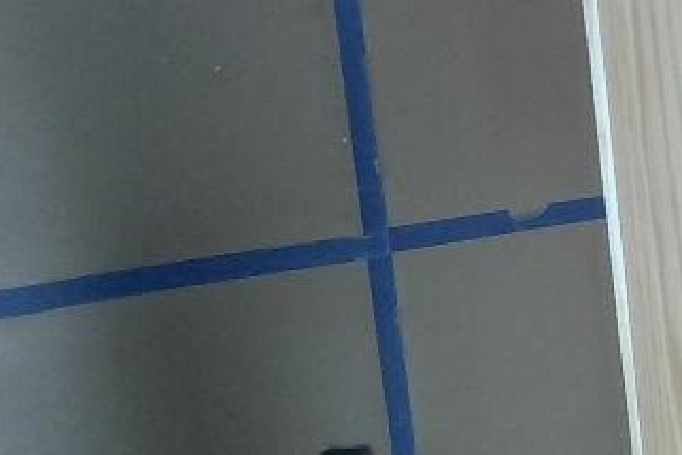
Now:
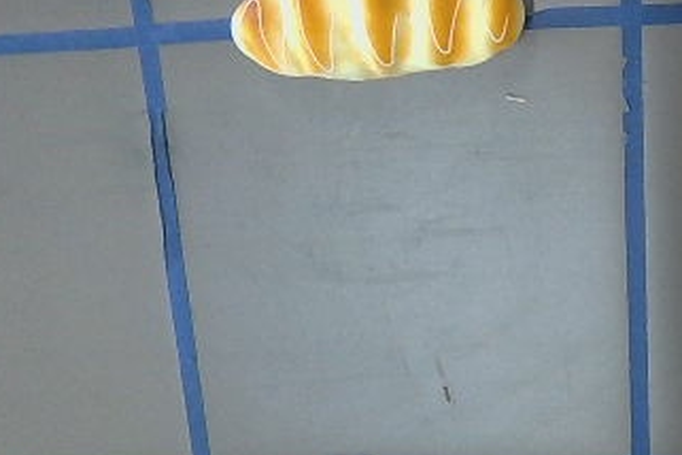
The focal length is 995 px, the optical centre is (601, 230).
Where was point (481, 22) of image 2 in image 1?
out of view
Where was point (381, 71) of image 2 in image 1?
out of view
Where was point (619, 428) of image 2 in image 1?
out of view
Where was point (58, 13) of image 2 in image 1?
out of view
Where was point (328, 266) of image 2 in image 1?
out of view
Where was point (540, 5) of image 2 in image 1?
out of view
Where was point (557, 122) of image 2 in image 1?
out of view
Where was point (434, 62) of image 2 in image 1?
out of view
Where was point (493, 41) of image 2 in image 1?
out of view
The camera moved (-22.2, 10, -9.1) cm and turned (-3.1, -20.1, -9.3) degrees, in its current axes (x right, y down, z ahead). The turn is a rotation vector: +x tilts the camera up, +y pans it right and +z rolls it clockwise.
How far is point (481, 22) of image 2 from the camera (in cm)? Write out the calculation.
Same point in image 1: out of view, so can't triangulate
Estimated depth ≈ 45.6 cm
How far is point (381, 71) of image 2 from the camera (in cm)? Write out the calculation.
Same point in image 1: out of view, so can't triangulate
Estimated depth ≈ 46.5 cm
